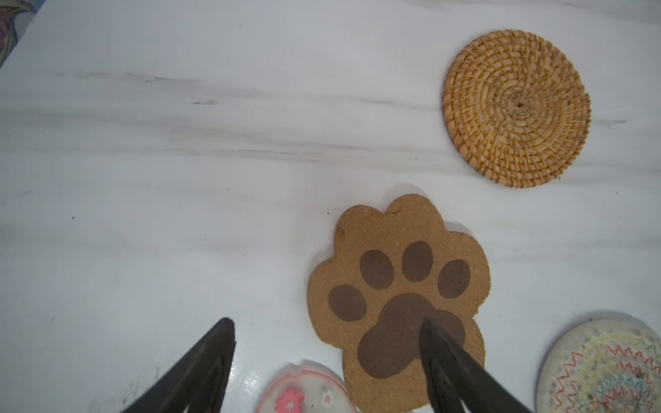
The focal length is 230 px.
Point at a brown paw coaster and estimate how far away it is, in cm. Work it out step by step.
Location: (405, 271)
Opposite edges: (324, 341), (484, 254)
Span in the image = √((484 - 324)² + (341 - 254)²) = 182 px
True span ≈ 11.6 cm
Distance from the camera = focal length · true span / span in the image = 230 · 11.6 / 182 = 14.7 cm
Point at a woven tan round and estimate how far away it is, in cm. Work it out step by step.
Location: (515, 96)
Opposite edges: (460, 52), (570, 163)
Span in the image = √((570 - 460)² + (163 - 52)²) = 156 px
True span ≈ 10.6 cm
Distance from the camera = focal length · true span / span in the image = 230 · 10.6 / 156 = 15.6 cm
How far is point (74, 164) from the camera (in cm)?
14.5
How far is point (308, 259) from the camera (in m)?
0.150
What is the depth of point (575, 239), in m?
0.162
